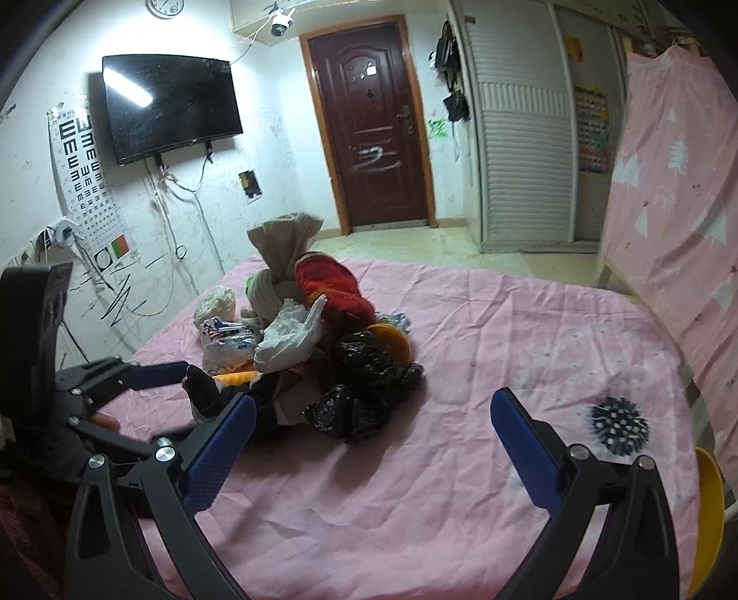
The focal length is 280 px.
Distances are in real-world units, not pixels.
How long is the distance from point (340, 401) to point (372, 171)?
2509 mm

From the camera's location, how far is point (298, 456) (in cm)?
15.8

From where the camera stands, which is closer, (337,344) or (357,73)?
(337,344)

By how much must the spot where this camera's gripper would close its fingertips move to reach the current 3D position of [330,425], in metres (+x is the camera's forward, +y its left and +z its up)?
(0.014, 0.023, -0.022)

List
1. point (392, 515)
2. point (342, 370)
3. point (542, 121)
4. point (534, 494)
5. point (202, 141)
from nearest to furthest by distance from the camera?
1. point (534, 494)
2. point (392, 515)
3. point (342, 370)
4. point (202, 141)
5. point (542, 121)

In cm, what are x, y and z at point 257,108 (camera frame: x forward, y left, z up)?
(155.5, 84.0, 153.6)

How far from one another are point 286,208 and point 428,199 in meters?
1.227

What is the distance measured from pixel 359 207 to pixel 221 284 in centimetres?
233.0

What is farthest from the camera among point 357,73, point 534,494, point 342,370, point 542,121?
point 357,73

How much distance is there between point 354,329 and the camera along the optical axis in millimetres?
189

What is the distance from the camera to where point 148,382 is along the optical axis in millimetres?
160

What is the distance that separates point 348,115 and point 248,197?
1.186 meters

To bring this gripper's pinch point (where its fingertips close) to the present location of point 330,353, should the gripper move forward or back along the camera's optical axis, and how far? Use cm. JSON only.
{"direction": "forward", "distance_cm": 5.4}

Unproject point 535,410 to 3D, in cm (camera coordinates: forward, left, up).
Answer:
(15.3, -10.6, -6.1)

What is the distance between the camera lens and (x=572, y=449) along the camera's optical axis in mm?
61

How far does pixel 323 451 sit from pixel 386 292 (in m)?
0.176

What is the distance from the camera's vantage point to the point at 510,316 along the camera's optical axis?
0.226m

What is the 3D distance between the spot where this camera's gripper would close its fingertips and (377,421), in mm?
39

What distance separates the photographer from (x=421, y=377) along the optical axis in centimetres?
18.4

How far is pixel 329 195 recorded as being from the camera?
244.1 centimetres

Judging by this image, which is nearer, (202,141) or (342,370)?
(342,370)

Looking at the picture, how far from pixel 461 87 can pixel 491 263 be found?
1.229 metres

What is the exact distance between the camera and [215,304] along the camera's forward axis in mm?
275

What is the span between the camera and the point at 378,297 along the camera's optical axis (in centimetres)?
28.6

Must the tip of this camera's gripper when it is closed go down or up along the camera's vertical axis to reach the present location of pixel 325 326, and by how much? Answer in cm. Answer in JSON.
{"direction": "up", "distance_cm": 3.0}

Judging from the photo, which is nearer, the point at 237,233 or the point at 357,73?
the point at 237,233

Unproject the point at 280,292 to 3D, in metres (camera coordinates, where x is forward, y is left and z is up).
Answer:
(0.227, 0.075, 0.020)
